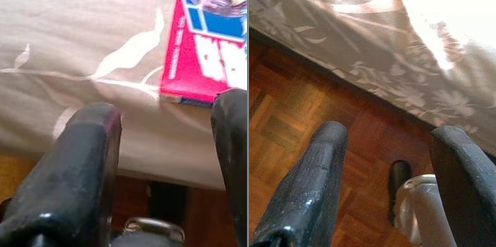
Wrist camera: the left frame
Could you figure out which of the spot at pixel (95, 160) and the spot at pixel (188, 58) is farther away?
spot at pixel (188, 58)
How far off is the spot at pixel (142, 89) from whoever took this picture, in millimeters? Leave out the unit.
209
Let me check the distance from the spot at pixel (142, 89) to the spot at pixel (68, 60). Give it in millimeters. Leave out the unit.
51
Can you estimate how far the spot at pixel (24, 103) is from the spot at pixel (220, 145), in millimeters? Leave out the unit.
171
